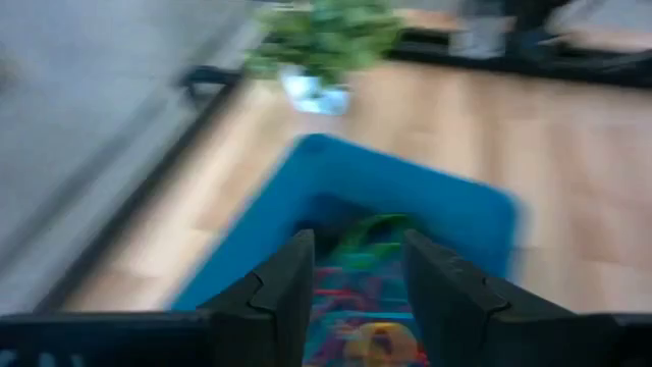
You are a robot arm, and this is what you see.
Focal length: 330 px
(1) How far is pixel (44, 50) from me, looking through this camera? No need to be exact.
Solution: 232cm
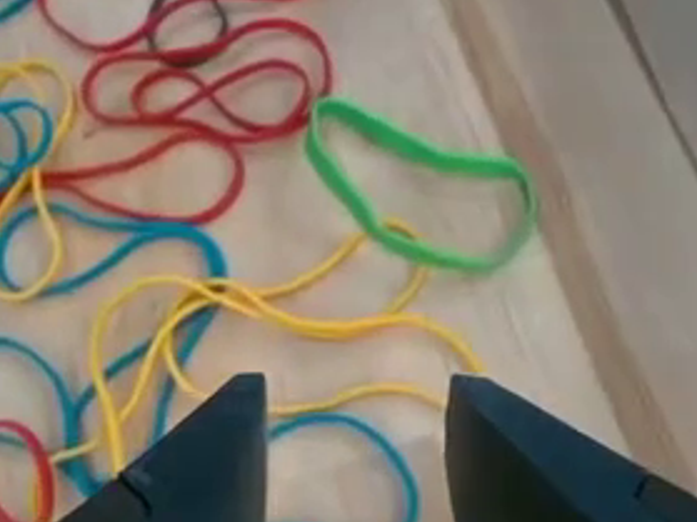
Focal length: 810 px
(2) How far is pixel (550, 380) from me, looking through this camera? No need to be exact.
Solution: 21cm
